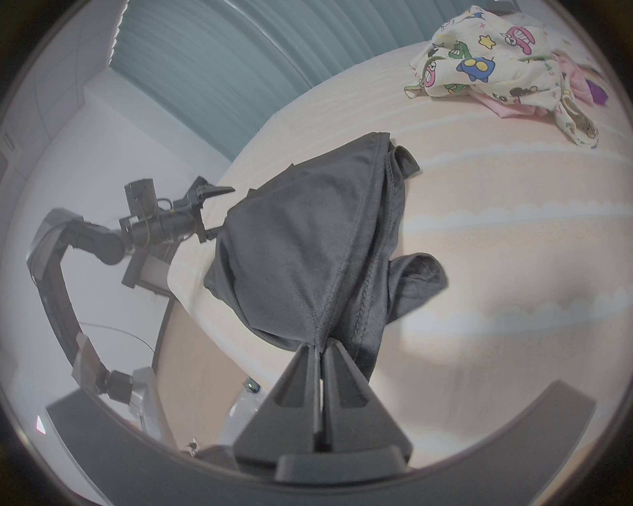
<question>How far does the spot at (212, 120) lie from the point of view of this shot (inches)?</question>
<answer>60.7 inches, roughly.</answer>
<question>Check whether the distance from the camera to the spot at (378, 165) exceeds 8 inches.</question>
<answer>Nope</answer>
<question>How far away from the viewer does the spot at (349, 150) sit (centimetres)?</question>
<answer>Estimated at 18.9 centimetres.</answer>
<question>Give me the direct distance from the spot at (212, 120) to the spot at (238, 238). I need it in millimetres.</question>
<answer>Straight line: 2359 millimetres.</answer>
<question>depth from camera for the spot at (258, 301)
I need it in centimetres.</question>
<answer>Maybe 16.3 centimetres.</answer>
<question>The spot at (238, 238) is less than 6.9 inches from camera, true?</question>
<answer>Nope</answer>
